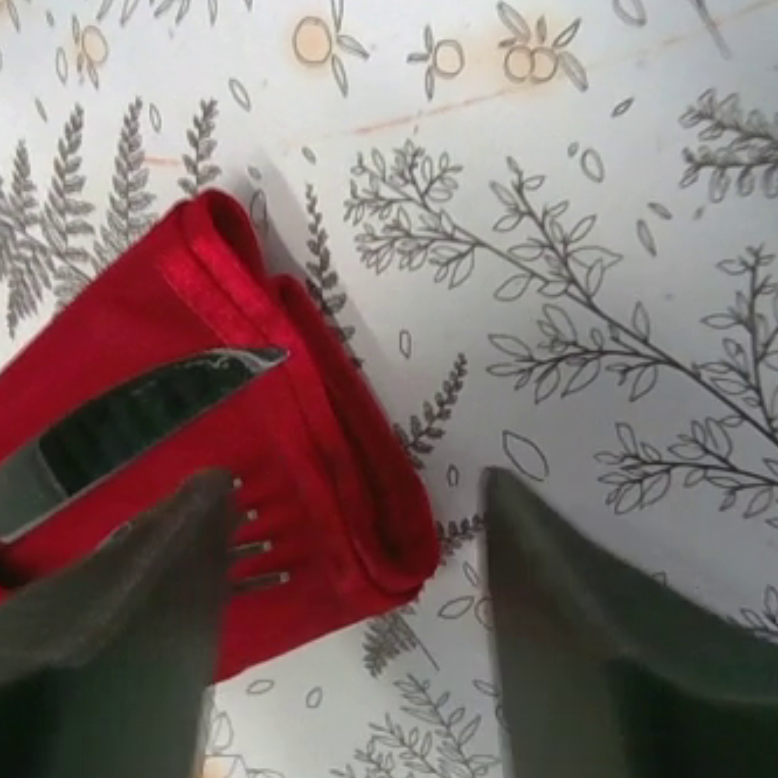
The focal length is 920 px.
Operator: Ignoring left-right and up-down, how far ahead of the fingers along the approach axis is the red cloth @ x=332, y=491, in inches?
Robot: 0.3 inches
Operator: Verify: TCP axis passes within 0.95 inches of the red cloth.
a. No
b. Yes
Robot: b.
